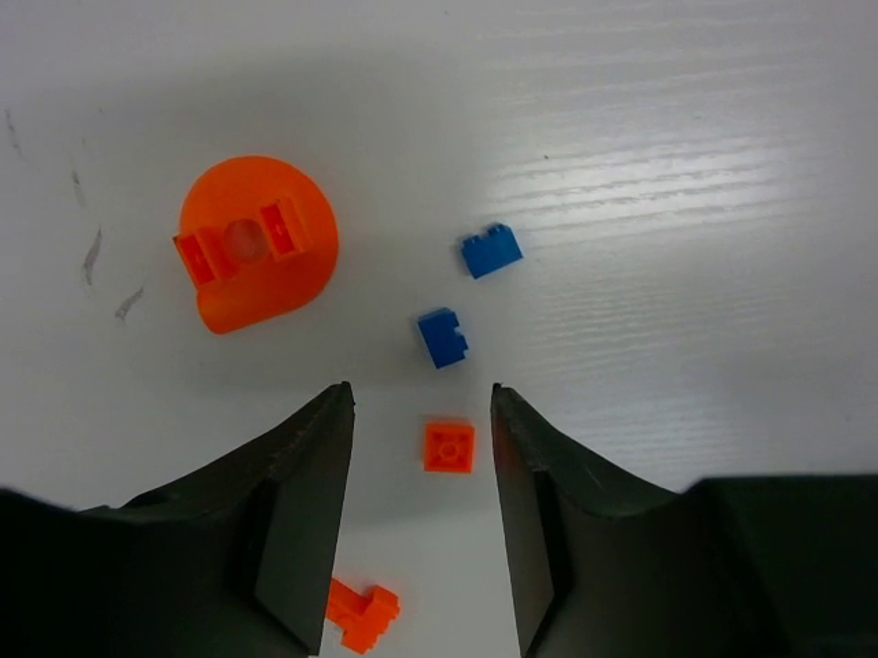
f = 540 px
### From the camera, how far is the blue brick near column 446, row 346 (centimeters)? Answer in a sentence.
The estimated depth of the blue brick near column 446, row 346 from the camera is 16.5 centimeters.

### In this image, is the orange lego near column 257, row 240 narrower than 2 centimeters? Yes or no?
no

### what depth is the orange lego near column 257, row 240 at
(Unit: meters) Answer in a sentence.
The depth of the orange lego near column 257, row 240 is 0.151 meters.

